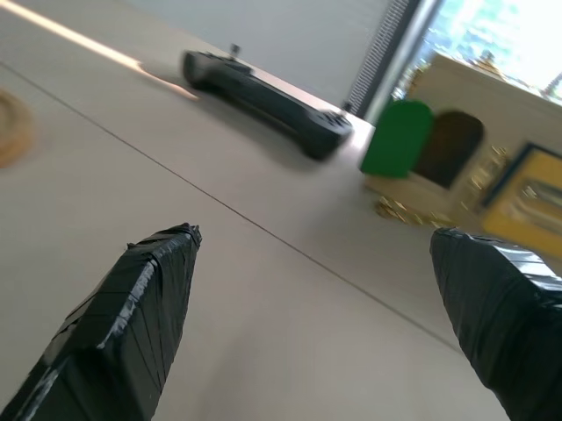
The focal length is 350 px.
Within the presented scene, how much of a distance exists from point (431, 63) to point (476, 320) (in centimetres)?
25.5

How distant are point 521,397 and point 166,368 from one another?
72mm

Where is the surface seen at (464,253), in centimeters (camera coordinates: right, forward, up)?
(4.5, 8.3, -1.0)

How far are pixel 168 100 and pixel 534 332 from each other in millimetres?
378

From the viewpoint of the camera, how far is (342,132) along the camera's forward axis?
360 mm

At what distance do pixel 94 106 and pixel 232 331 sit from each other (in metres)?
0.25

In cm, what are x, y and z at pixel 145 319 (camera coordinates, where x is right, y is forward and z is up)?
(-2.4, 6.4, -2.0)

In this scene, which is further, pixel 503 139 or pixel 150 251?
pixel 503 139

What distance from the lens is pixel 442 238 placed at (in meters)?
0.10

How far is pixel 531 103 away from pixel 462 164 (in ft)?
0.21

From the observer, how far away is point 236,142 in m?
0.34

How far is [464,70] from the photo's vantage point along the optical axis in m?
0.27

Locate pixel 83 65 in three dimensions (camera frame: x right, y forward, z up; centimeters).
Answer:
(-20.6, 36.6, 15.5)

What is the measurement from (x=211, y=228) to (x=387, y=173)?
0.18m

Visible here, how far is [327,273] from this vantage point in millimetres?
217

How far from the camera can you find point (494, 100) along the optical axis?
263 mm

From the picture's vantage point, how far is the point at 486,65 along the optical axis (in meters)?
0.27

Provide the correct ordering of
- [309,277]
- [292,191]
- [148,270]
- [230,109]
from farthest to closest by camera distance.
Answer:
[230,109] > [292,191] > [309,277] > [148,270]

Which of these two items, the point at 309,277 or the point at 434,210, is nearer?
the point at 309,277

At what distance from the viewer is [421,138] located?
29.3cm

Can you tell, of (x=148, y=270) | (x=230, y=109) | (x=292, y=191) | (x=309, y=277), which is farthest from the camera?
(x=230, y=109)

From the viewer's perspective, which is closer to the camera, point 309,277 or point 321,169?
point 309,277

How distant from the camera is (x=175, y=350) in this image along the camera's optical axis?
84 mm
